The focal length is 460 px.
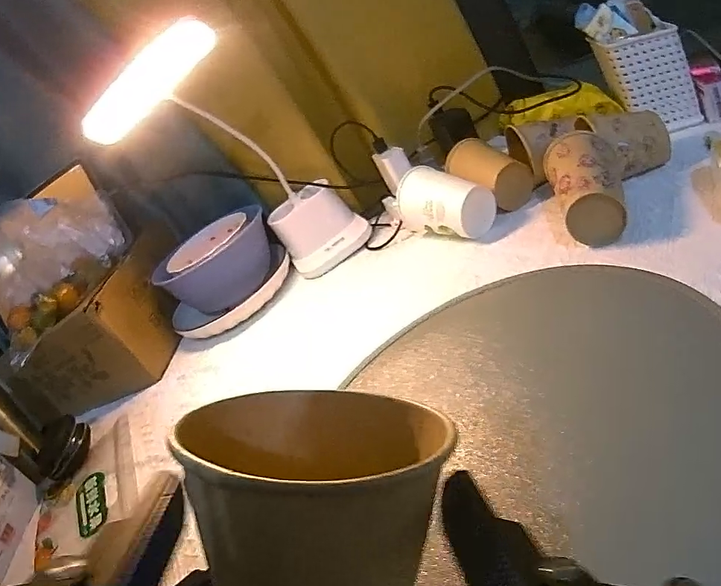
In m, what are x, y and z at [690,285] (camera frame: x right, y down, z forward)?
(0.226, -0.014, 0.254)

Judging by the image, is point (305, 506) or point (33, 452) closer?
point (305, 506)

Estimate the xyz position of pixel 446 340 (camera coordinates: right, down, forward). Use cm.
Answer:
(6.4, 3.4, 33.8)

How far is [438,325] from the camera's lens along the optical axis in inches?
14.01

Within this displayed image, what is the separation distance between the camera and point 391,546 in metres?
0.087

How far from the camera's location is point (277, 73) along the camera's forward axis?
48.4cm

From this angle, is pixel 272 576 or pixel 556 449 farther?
pixel 556 449

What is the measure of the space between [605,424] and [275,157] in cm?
46.7

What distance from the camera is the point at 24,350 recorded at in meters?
0.454

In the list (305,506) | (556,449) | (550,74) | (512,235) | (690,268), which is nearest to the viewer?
(305,506)

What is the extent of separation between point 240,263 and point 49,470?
33.8cm

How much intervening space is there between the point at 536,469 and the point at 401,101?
0.441 m

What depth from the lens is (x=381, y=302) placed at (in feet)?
1.409

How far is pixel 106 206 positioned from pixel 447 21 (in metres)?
0.508

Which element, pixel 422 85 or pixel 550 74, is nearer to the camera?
pixel 422 85

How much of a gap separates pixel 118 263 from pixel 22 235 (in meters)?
0.160

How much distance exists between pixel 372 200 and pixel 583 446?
16.92 inches

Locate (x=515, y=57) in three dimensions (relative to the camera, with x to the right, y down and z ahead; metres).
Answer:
(0.207, -0.313, 0.525)

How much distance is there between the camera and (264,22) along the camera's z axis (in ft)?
1.515

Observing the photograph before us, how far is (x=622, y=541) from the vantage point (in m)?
0.159

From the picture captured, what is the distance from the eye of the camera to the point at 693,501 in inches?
6.06

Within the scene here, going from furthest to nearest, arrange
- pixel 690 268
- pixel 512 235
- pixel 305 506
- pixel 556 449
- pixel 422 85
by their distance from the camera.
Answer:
1. pixel 422 85
2. pixel 512 235
3. pixel 690 268
4. pixel 556 449
5. pixel 305 506

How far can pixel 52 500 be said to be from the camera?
0.395 metres
